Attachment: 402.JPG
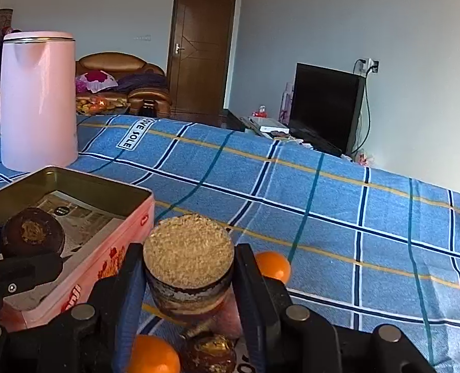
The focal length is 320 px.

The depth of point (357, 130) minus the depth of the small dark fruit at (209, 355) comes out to five feet.
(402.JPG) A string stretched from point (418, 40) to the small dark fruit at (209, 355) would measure five feet.
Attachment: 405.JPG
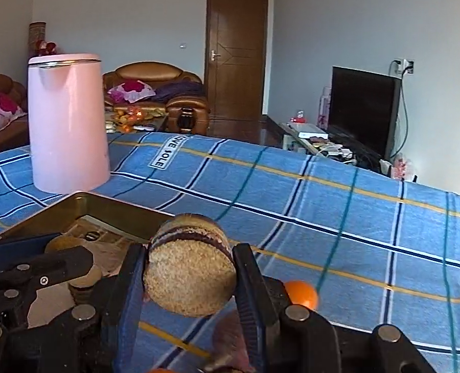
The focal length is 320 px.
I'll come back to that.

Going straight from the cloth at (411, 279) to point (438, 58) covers five feet.
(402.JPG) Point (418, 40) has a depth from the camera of four feet.
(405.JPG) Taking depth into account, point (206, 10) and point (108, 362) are fifteen feet apart.
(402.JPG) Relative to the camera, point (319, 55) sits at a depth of seven feet.
